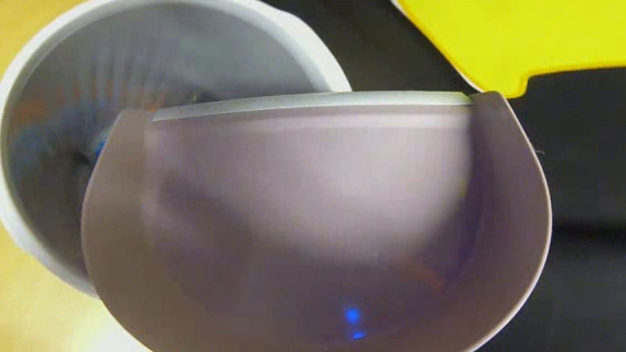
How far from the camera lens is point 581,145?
10.18 inches

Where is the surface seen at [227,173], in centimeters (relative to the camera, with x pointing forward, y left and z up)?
(17.5, 4.4, 0.2)

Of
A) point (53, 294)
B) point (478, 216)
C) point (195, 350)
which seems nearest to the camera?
point (195, 350)

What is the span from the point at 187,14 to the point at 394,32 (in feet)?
0.570

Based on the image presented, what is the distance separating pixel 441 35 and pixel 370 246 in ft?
0.683

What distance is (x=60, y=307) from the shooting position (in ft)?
0.928

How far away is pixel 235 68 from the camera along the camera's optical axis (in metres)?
0.276

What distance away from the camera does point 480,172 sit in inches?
6.59

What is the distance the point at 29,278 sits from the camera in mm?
272

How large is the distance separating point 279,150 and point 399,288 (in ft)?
0.318

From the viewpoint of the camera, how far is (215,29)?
9.41 inches

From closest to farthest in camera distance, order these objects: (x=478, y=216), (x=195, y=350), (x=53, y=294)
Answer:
(x=195, y=350) < (x=478, y=216) < (x=53, y=294)

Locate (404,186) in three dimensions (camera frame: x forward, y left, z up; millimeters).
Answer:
(169, -45, -6)

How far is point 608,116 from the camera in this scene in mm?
211

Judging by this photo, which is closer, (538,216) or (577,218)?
(538,216)

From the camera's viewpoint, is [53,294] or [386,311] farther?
[53,294]

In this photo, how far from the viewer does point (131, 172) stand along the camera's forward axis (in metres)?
0.168

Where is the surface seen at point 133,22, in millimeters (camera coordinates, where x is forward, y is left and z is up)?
(202, 126, 127)

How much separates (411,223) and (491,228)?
41 millimetres

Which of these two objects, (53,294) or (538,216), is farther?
(53,294)

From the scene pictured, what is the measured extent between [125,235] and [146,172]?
4.2cm

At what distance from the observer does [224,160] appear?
17.6cm

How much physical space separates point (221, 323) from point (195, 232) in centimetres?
5.4
